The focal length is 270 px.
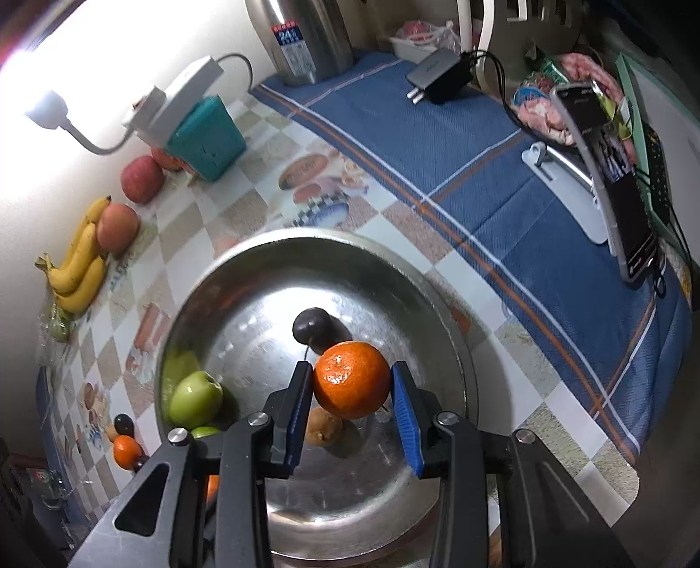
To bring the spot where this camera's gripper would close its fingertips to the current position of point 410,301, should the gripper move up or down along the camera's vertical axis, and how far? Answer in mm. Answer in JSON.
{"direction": "up", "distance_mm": 36}

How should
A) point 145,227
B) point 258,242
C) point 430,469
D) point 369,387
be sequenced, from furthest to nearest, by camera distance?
1. point 145,227
2. point 258,242
3. point 369,387
4. point 430,469

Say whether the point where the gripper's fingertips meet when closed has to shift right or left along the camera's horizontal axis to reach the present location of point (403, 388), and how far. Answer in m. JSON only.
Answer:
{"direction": "right", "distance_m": 0.020}

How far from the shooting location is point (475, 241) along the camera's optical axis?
0.179 meters

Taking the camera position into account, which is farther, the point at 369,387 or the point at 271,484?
the point at 271,484

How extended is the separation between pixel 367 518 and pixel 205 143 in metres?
0.372

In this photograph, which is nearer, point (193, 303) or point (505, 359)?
point (505, 359)

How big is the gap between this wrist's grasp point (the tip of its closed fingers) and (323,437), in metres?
0.049

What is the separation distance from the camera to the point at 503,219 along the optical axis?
0.584 ft

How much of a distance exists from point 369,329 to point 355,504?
0.409ft

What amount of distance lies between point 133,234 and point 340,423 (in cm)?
37.3

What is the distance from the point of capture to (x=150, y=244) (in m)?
0.272

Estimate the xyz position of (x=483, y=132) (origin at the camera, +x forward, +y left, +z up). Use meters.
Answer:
(0.207, -0.137, 0.171)

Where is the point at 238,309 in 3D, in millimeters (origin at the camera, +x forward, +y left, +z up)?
(205, 89, -7)

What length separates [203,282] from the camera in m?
0.188

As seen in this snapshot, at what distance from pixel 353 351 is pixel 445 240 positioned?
11.6 centimetres

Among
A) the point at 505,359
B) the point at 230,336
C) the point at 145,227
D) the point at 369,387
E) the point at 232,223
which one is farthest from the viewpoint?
the point at 145,227

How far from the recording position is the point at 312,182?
0.748ft

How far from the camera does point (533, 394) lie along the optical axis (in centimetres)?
13.9

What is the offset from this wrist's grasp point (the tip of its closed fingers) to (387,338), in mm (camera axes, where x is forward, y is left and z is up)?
(44, -25, 12)

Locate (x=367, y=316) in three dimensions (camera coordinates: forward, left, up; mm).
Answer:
(182, -13, -10)

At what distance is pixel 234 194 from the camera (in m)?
0.252

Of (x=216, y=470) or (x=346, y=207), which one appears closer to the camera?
(x=216, y=470)

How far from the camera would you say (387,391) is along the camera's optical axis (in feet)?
0.366

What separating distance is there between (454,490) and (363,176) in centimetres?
22.8

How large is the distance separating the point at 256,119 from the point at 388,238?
283mm

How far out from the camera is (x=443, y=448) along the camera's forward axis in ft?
0.222
